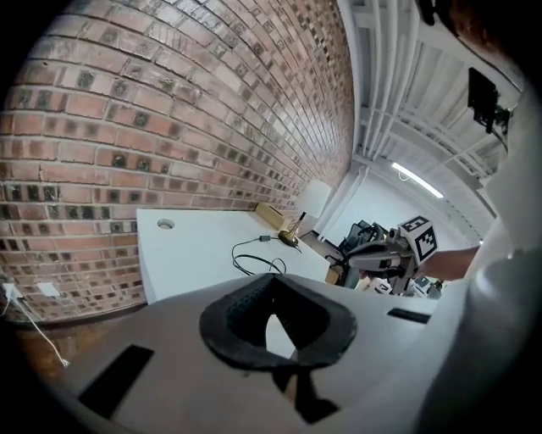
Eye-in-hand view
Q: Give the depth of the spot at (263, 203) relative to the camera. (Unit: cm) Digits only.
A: 85.8
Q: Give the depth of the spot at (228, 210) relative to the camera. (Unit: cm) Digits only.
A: 69.3
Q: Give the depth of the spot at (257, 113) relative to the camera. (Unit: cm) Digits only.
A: 47.5
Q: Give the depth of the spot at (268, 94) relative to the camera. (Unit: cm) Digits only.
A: 44.6
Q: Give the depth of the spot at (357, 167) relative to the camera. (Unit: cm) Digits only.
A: 308.6
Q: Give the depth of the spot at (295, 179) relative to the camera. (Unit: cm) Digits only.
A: 109.7
